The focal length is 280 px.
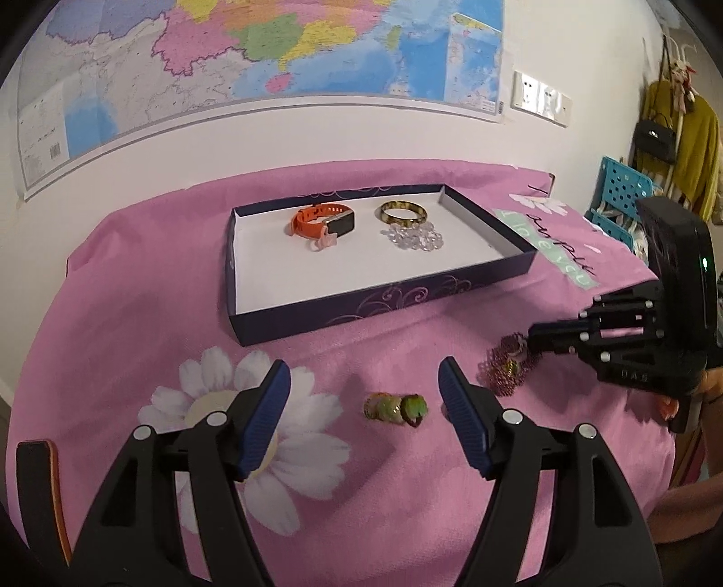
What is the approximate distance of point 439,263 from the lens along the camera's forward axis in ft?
0.905

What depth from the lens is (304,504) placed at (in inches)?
4.33

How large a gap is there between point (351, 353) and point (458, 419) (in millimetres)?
109

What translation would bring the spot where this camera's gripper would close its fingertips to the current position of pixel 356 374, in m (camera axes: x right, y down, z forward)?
(-0.004, 0.019, 0.046)

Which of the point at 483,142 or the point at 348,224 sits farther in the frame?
the point at 483,142

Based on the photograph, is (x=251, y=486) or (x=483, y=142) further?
(x=483, y=142)

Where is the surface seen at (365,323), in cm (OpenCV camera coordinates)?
(0.2, 2.4, 21.2)

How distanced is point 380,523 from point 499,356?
14.3cm

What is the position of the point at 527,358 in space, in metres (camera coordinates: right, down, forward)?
(0.128, 0.052, 0.187)

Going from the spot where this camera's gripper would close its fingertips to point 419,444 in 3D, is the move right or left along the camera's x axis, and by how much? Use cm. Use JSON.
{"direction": "right", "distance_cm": 3.2}

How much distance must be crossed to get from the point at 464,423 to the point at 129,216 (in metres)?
0.465

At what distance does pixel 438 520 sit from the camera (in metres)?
0.104

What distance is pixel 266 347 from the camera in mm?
188

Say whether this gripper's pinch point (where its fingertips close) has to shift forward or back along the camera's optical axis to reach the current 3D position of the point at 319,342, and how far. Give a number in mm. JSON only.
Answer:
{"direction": "forward", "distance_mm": 64}

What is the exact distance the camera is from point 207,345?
0.183m

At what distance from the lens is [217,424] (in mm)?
69

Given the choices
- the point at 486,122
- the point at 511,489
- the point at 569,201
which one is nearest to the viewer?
the point at 511,489

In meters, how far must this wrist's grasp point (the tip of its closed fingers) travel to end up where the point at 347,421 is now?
0.047

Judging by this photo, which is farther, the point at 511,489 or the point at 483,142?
the point at 483,142

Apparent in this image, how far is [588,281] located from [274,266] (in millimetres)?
372

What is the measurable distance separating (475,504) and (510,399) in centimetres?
7.7

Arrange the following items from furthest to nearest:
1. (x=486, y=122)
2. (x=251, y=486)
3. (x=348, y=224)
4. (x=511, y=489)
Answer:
(x=486, y=122), (x=348, y=224), (x=251, y=486), (x=511, y=489)

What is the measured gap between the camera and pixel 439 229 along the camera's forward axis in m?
0.331

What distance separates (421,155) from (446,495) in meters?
0.488

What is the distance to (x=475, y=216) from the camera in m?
0.337

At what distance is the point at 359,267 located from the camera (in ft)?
0.863

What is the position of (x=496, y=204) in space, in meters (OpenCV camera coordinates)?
(0.219, -0.143, 0.404)
